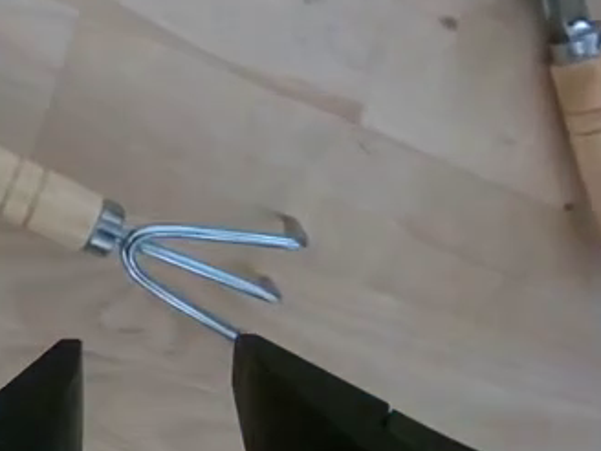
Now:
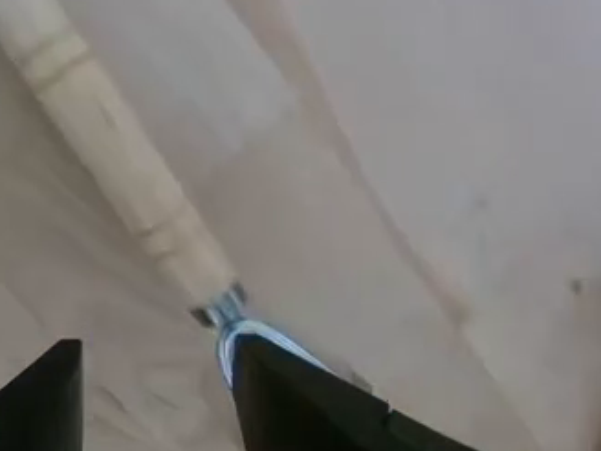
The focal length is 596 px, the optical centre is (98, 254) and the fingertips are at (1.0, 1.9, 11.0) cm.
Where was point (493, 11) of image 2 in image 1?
out of view
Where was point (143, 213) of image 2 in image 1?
out of view
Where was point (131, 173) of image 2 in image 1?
out of view
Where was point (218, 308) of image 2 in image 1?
[105, 233]
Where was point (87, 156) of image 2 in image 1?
out of view
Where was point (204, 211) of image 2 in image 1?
[47, 156]
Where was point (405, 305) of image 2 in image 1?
[290, 127]
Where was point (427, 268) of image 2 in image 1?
[291, 86]
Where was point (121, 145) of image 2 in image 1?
out of view
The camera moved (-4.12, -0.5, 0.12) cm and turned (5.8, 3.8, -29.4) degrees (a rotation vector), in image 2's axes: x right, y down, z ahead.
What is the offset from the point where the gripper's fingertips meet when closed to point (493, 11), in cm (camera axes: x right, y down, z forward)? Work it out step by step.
In image 1: out of view, so can't triangulate
Depth by eye ≈ 15.6 cm
Right of the camera ≈ 10.5 cm
Down from the camera ≈ -6.4 cm
From the fingertips = (right, down, depth) − fingertips = (10.5, -6.4, 15.6) − (1.0, 1.9, 11.0) = (9.5, -8.3, 4.6) cm
Between the fingers? no
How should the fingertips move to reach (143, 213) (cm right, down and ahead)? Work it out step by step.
In image 1: out of view, so can't triangulate
Depth by eye ≈ 15.4 cm
Right of the camera = (x − centre x) × depth / focal length = (143 − 98) × 15.4 / 596 = 1.2 cm
Down from the camera = (y − centre y) × depth / focal length = (213 − 254) × 15.4 / 596 = -1.1 cm
From the fingertips = (right, down, depth) − fingertips = (1.2, -1.1, 15.4) − (1.0, 1.9, 11.0) = (0.2, -3.0, 4.4) cm
Between the fingers? no
